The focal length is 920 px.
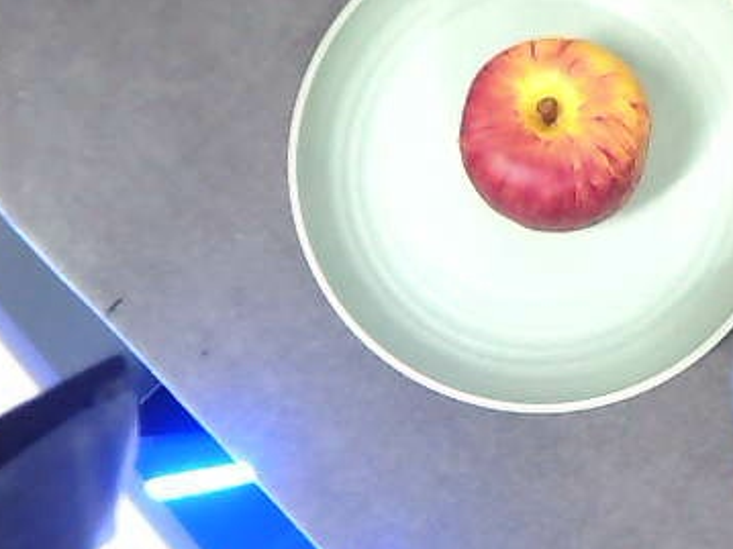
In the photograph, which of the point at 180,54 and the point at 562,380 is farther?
the point at 180,54

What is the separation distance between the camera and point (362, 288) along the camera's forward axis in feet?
1.255

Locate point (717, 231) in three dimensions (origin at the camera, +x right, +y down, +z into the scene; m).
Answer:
(0.139, -0.017, 0.356)

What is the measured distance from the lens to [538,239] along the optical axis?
376mm

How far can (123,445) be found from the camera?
0.120 metres

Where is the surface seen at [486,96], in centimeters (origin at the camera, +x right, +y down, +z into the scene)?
(4.3, -6.3, 32.1)

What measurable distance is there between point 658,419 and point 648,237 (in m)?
0.073

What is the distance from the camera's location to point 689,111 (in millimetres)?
363

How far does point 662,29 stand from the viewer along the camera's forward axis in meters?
0.364

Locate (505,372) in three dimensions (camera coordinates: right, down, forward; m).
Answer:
(0.056, 0.039, 0.370)

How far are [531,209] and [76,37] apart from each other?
0.238 metres

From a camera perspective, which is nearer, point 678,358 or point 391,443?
point 678,358

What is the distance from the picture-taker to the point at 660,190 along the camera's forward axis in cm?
36.6

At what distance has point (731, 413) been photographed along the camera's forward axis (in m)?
0.122

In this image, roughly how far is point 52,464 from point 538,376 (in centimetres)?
28.2

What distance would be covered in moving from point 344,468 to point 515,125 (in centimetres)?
16.6

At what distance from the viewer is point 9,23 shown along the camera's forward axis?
440mm

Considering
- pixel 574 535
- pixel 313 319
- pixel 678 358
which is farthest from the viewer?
pixel 313 319

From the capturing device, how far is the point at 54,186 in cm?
43.0

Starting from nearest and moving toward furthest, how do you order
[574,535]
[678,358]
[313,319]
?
[678,358]
[574,535]
[313,319]

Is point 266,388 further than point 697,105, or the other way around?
point 266,388

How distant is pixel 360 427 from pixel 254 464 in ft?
0.159

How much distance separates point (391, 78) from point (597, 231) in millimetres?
109
